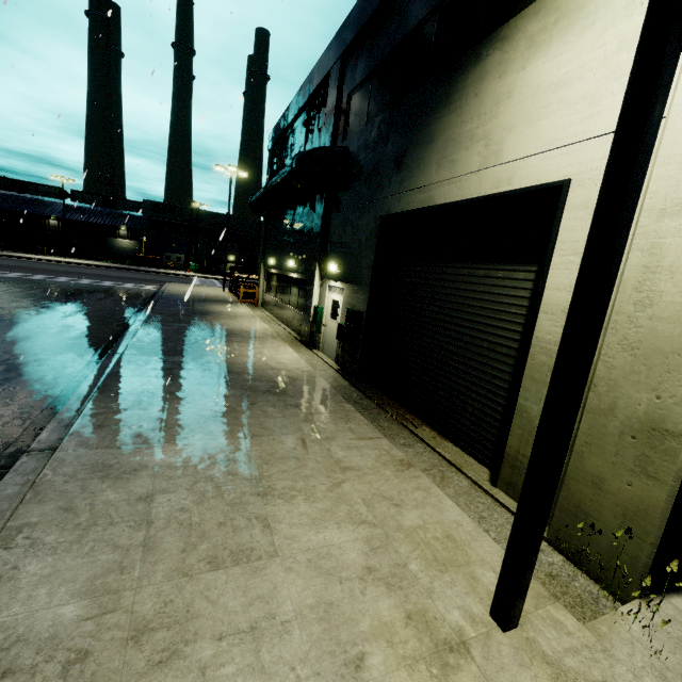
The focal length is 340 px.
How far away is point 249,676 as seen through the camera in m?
2.43

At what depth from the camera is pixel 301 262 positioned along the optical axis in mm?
15273

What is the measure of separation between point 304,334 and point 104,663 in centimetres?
1166

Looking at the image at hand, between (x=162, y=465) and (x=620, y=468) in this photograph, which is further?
(x=162, y=465)

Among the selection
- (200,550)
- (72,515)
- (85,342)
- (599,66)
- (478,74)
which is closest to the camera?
(200,550)

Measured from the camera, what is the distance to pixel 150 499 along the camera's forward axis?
4004 mm

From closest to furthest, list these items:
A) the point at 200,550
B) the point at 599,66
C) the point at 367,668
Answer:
the point at 367,668 → the point at 200,550 → the point at 599,66

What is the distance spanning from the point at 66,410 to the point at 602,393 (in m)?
7.82

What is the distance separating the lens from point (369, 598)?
3.13 metres

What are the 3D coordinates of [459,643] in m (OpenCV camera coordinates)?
(0.99, 2.52, 2.85)

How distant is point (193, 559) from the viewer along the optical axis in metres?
3.29

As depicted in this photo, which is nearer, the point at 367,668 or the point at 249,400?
the point at 367,668

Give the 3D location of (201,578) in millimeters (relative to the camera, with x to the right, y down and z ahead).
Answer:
(-1270, 2165, 3113)

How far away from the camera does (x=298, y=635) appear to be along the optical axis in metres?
2.74

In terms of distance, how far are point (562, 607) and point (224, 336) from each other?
38.9ft

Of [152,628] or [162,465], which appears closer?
[152,628]

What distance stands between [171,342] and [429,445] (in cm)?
863

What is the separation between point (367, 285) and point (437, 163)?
11.5 feet

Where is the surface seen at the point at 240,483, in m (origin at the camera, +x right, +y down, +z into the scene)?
(-1.33, 1.88, 4.51)

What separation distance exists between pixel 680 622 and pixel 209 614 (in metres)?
4.44

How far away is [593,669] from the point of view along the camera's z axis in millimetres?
2777

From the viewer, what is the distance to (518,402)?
5.06 m

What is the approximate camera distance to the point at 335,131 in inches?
467
